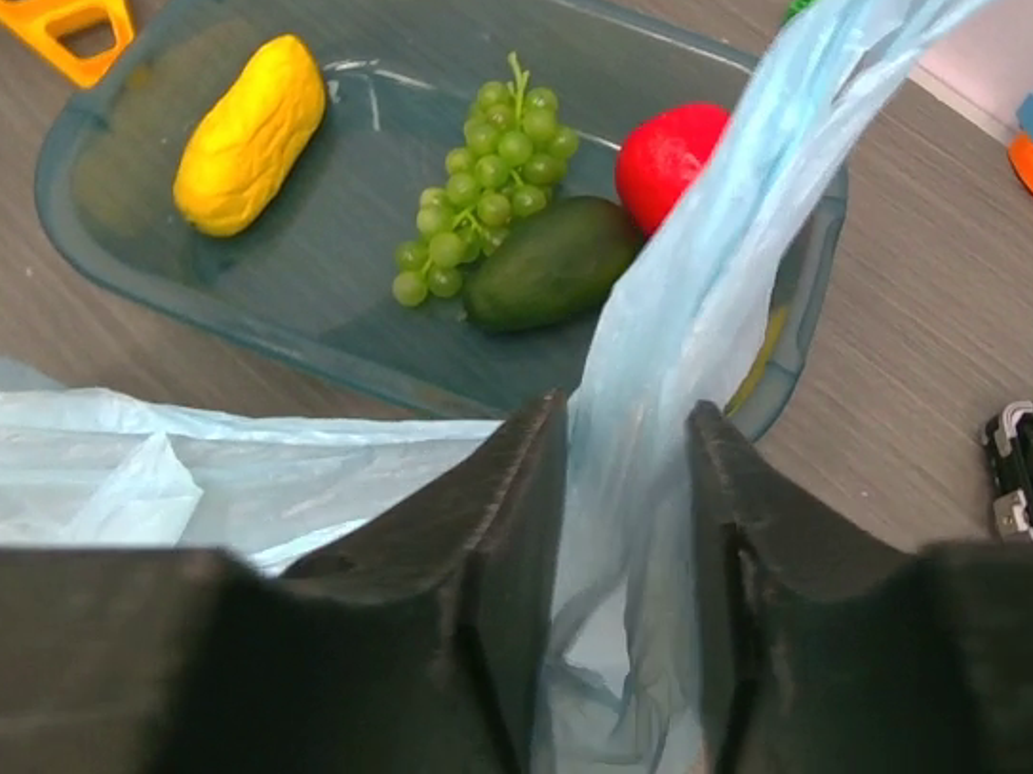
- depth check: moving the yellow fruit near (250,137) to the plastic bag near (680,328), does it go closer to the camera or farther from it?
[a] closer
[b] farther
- [a]
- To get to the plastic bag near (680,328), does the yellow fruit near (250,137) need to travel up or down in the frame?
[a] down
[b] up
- [a]
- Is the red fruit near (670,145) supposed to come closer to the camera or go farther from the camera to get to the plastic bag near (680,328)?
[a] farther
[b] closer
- [b]
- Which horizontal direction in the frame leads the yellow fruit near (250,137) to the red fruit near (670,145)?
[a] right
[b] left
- [a]
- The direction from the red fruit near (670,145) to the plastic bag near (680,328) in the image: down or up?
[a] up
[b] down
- [b]
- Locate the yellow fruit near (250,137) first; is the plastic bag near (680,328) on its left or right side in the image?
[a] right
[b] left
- [a]
